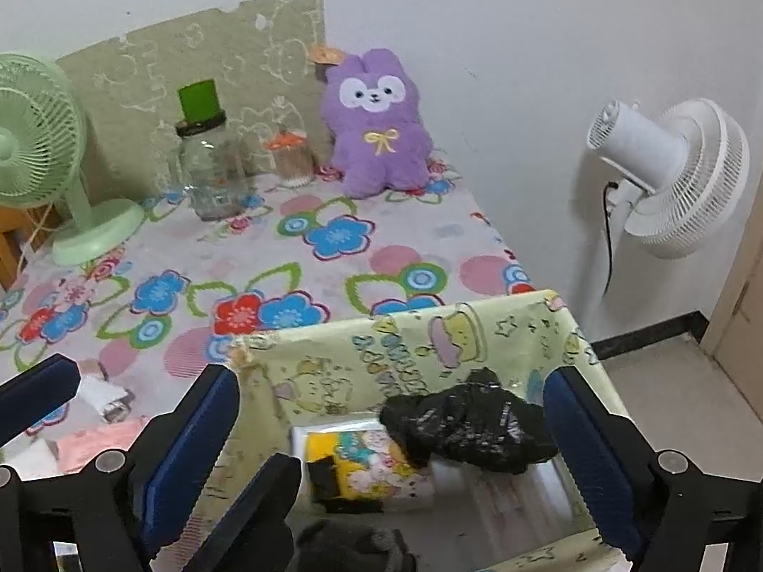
> To bring the plush toy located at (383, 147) to the desk fan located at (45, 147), is the motion to the right or to the left in the image?
left
> With the gripper camera view in mind, would the plush toy be wider than 3 inches? Return a boolean.
True
